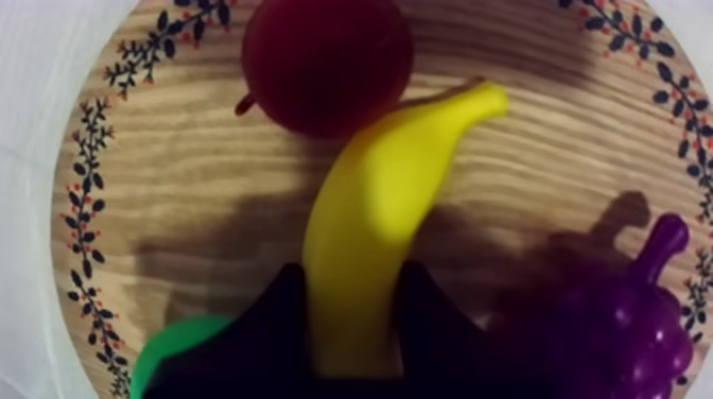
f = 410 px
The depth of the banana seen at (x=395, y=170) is 12 centimetres.
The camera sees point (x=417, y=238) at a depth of 14 centimetres.
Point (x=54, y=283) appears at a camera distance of 16 centimetres.
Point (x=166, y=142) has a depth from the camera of 14 centimetres.
